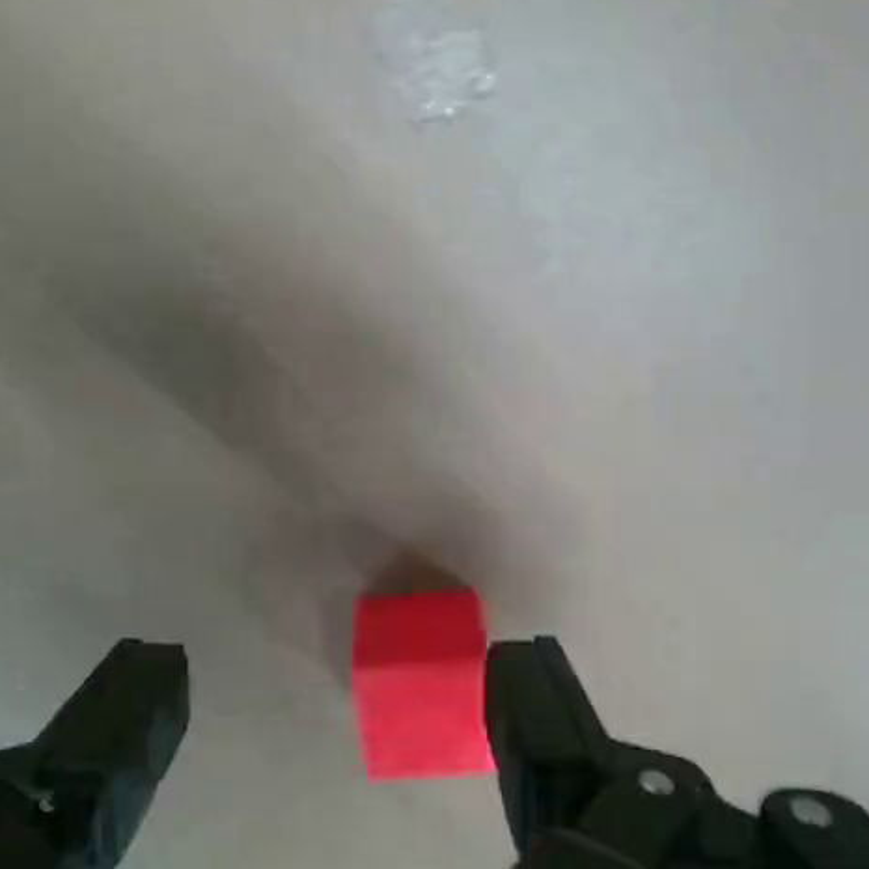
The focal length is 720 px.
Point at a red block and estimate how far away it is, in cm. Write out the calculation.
Location: (416, 644)
Endpoints: (415, 596), (426, 776)
Span in pixels = sqrt((426 - 415)**2 + (776 - 596)**2) = 180 px
Actual span ~ 4.6 cm
Distance from the camera = focal length * actual span / span in pixels = 720 * 4.6 / 180 = 18.4 cm
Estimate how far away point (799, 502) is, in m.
0.201
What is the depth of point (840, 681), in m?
0.218
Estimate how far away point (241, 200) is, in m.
0.178
